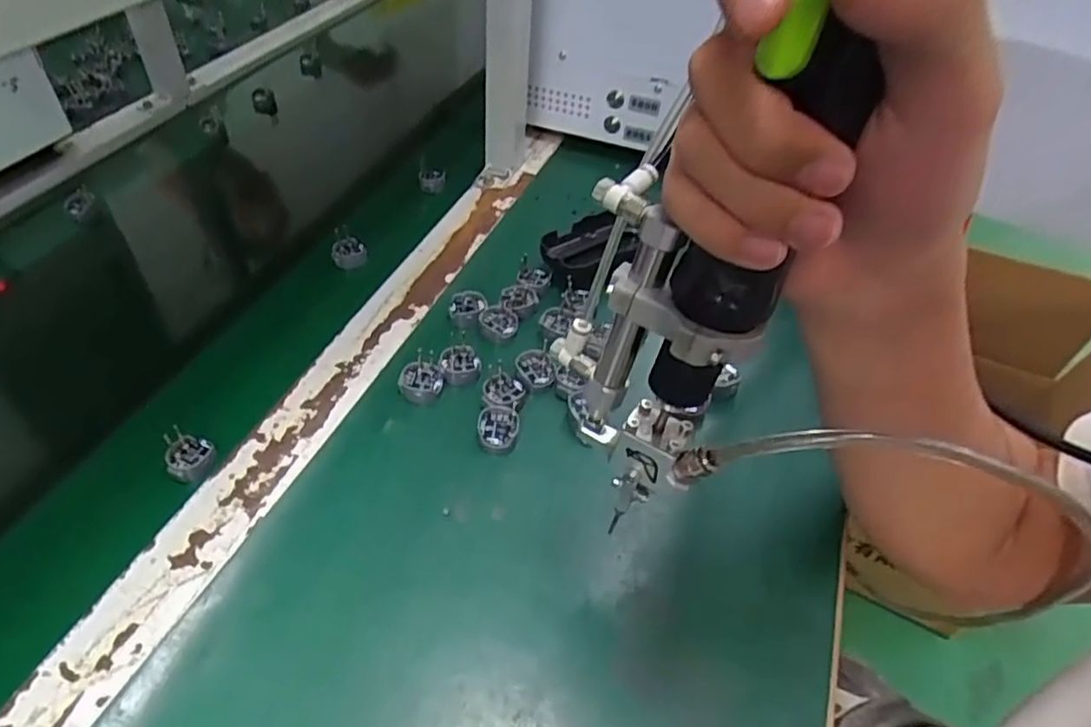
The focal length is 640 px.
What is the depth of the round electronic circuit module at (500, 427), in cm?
39.7
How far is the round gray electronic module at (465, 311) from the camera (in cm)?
47.4
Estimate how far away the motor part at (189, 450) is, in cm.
39.7
